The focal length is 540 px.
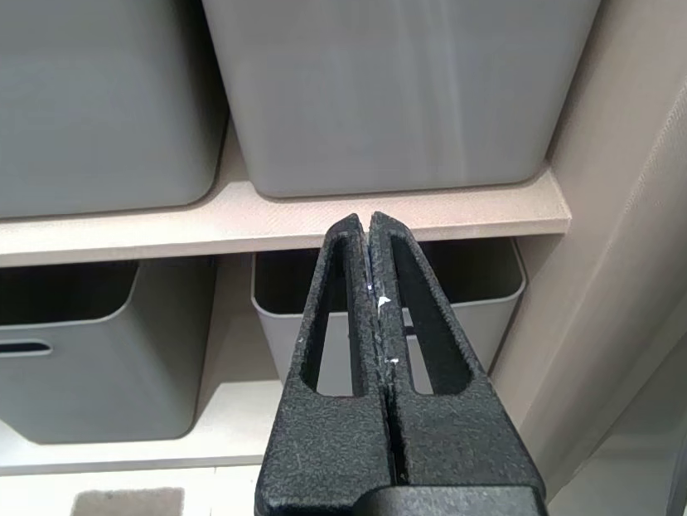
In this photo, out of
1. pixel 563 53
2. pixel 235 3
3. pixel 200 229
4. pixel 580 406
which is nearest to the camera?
pixel 235 3

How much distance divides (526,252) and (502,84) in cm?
19.7

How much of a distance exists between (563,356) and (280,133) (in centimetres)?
29.8

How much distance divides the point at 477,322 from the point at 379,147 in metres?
0.223

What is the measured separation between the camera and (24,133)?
345 mm

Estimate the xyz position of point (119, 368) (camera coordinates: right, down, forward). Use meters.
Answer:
(-0.235, 0.115, 0.550)

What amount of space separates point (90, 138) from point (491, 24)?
0.266 m

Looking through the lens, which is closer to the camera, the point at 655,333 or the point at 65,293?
the point at 655,333

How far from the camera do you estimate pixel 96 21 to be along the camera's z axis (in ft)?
0.944

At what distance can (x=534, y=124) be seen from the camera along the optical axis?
0.371 m

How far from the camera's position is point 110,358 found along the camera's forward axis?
0.534 m

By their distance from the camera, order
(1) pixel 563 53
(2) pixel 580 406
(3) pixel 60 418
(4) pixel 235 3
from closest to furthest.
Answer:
(4) pixel 235 3, (1) pixel 563 53, (2) pixel 580 406, (3) pixel 60 418

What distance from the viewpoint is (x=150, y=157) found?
370 millimetres

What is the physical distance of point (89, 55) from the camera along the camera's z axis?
304 mm

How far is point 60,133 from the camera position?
1.139ft

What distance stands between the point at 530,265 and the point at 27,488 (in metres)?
0.694

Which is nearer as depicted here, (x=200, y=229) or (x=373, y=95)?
(x=373, y=95)

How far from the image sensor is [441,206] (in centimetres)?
41.1

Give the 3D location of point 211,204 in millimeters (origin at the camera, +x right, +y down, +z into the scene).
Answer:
(-105, -42, 415)

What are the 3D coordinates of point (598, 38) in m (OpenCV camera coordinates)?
(0.160, -0.138, 0.340)

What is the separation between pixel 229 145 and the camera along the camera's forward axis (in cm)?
44.9

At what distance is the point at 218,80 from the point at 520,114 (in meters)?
0.222

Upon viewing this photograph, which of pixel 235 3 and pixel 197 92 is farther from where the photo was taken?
pixel 197 92
